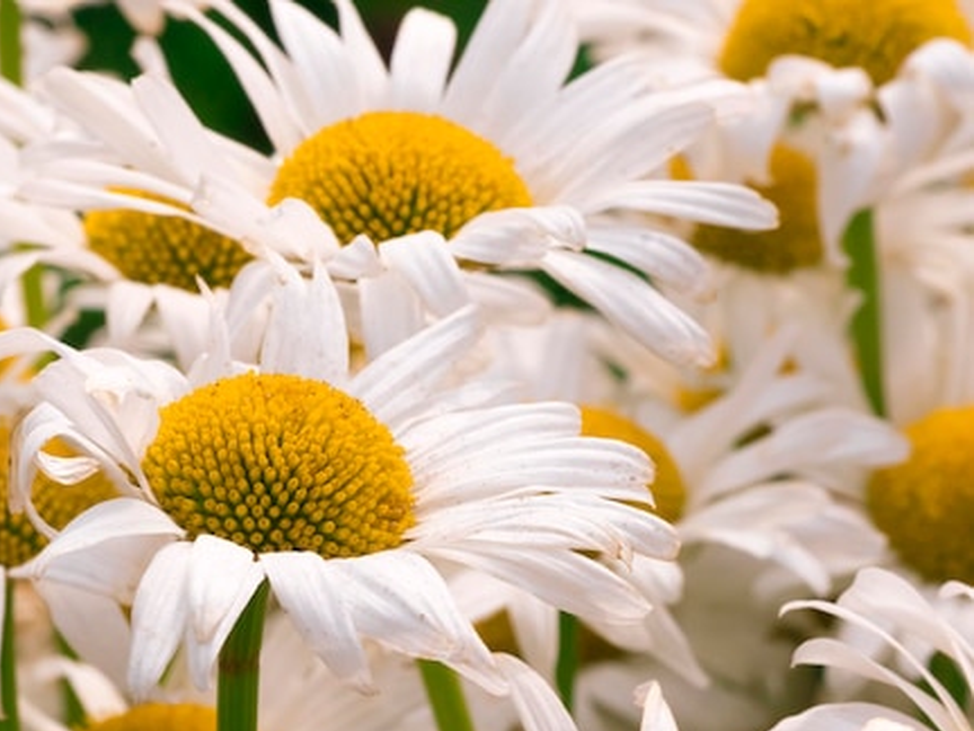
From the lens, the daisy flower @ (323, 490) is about 325 mm away.
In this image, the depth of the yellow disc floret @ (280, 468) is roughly 325 mm.
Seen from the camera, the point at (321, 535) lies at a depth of 325 mm.
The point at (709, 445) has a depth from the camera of 443 mm.
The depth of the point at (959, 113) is 418 mm.
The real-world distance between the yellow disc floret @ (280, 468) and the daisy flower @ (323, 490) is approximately 5 mm.
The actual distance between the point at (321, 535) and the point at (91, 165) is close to 66 mm.
